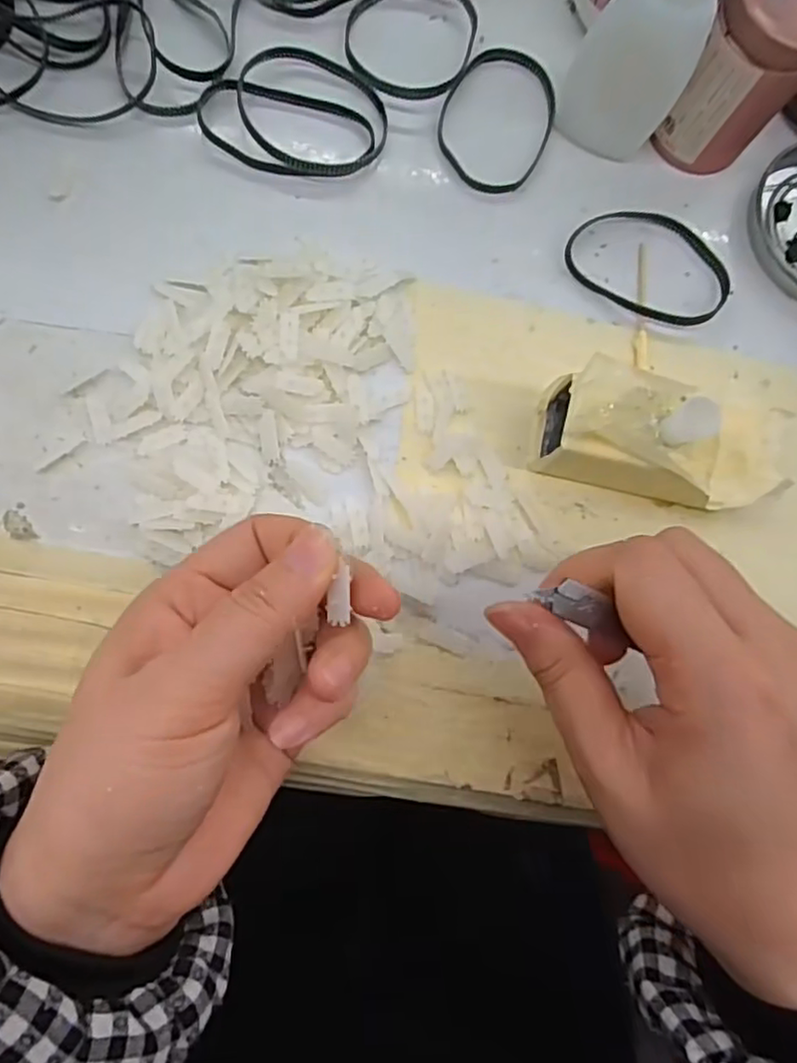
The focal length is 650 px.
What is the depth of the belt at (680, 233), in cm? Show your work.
Edge pixels: (574, 228), (724, 306)
True span ~ 7.2 cm
Span in pixels = sqrt((724 - 574)**2 + (306 - 228)**2) = 169 px
Depth = focal length * true span / span in pixels = 650 * 7.2 / 169 = 27.7 cm
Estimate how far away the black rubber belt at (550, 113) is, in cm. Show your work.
Edge pixels: (497, 46), (497, 195)
True span ~ 6.4 cm
Span in pixels = 195 - 46 = 149 px
Depth = focal length * true span / span in pixels = 650 * 6.4 / 149 = 27.9 cm
